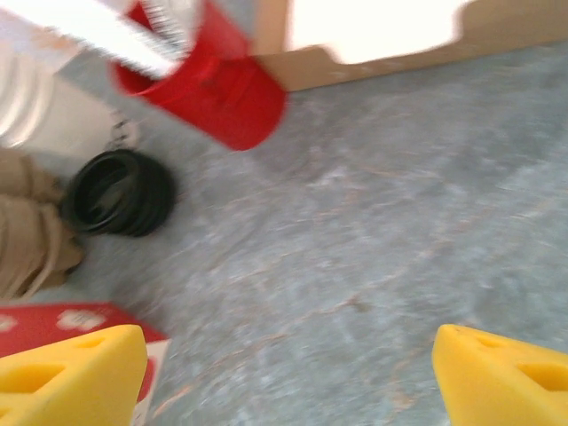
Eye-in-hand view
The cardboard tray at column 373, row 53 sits 26.8 cm from the camera.
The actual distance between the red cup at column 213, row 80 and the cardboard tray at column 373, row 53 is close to 12.5 cm.
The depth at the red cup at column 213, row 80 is 24.0 cm.
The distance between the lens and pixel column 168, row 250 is 35.7 cm.
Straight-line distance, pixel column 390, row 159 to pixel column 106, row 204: 27.0 cm.
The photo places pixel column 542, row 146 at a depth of 21.0 cm.
